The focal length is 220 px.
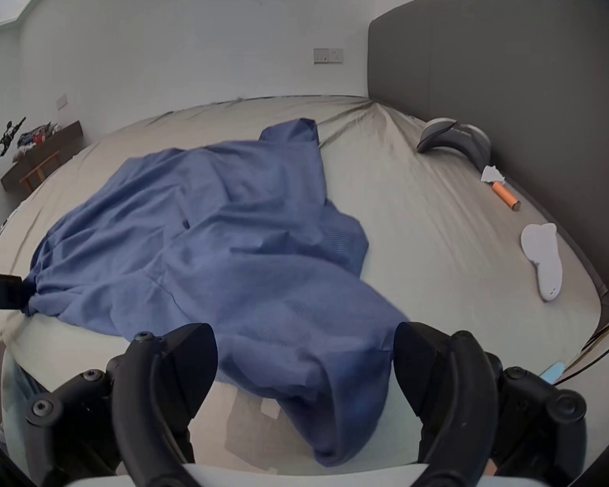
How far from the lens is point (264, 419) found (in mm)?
125

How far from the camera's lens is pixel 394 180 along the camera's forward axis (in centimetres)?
32.7

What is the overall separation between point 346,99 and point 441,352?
48.84 inches

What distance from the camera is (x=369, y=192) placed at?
0.993 feet

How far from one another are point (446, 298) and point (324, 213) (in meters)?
0.158

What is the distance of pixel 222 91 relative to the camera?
109.5cm

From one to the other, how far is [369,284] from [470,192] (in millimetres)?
281

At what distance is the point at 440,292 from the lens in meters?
0.182

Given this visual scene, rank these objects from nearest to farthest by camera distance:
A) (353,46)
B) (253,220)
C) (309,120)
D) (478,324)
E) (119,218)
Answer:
(478,324)
(253,220)
(119,218)
(309,120)
(353,46)

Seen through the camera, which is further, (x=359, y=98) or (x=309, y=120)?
(x=359, y=98)

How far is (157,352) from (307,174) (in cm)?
29.0

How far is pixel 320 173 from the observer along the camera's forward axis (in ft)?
1.012

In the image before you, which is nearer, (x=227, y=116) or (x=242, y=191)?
(x=242, y=191)

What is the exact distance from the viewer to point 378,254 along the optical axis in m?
0.220

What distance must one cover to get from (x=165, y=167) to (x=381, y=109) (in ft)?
2.740

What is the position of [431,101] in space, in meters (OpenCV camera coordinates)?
(0.412, -0.449, 0.533)

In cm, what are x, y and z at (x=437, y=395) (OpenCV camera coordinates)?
(5.3, 6.2, 6.5)

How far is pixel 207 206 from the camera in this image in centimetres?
27.3

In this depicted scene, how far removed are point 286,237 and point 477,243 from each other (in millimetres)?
235

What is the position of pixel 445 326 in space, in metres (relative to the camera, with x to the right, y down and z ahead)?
(0.121, 0.074, 0.157)

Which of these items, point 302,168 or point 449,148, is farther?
point 449,148

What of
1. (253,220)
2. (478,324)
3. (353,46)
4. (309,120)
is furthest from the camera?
(353,46)

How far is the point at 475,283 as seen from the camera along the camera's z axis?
18.3cm
